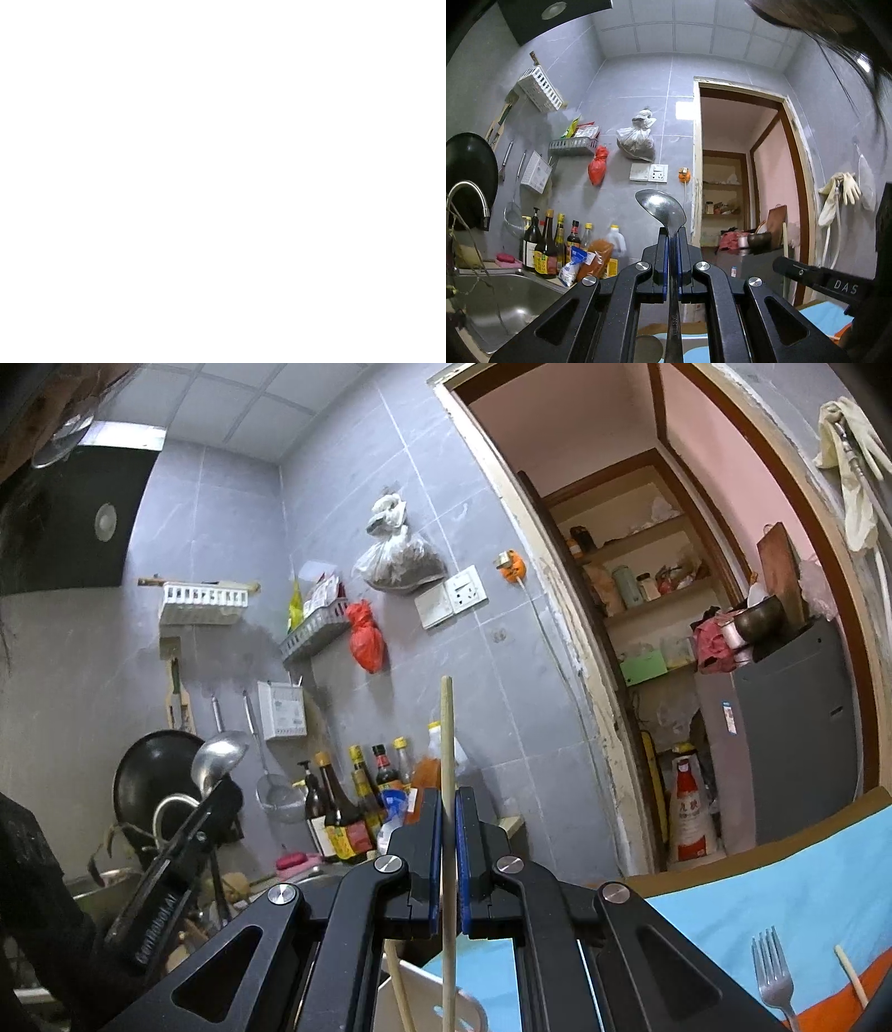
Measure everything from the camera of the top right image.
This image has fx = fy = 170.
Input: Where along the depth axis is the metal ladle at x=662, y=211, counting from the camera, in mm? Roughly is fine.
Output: 121 mm.
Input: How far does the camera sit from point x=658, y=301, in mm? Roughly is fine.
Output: 67 mm.
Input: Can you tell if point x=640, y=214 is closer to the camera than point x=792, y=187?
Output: Yes.
